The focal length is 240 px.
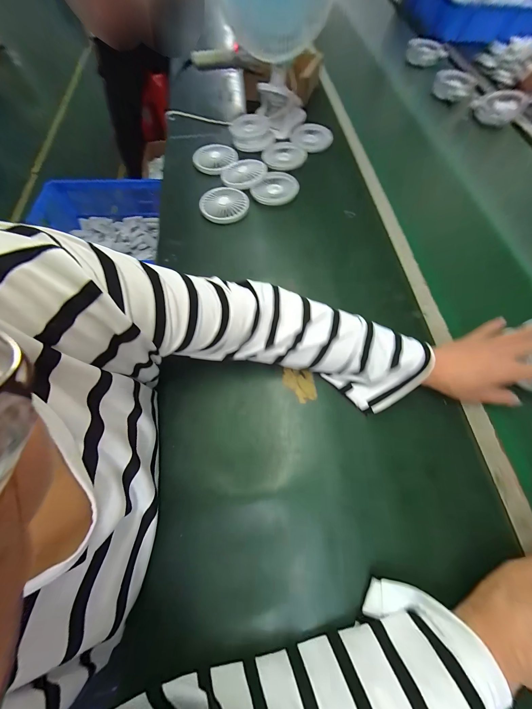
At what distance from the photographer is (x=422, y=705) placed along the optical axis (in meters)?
0.179

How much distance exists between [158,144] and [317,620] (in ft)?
5.281

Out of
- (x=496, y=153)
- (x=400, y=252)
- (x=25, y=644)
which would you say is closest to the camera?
(x=25, y=644)

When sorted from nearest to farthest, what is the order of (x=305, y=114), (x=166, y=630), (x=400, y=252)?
(x=166, y=630) < (x=400, y=252) < (x=305, y=114)

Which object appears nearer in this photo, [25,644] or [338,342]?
[25,644]

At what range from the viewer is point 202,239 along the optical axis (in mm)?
696

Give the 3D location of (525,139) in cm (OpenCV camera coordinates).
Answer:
(71.2, -58.9, 66.9)

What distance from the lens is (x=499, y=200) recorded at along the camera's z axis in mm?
862

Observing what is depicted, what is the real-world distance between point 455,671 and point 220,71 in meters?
1.002

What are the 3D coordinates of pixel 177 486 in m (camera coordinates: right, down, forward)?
(-0.099, 0.148, 0.275)

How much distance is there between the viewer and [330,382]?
32.3 centimetres

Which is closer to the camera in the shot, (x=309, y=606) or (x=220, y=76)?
(x=309, y=606)

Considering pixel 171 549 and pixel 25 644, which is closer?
pixel 25 644

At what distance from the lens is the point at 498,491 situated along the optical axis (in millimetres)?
276

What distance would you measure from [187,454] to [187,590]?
12.3 cm

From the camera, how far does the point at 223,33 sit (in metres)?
0.483

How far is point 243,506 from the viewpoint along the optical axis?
0.889 feet

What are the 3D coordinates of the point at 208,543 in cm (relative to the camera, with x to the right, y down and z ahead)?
(-6.1, 19.9, 25.7)

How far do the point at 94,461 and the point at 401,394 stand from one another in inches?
12.57

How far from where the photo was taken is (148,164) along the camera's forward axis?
1.217 m

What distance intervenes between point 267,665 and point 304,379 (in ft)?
0.884

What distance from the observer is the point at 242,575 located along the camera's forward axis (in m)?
0.246

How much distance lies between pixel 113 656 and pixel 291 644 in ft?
0.504
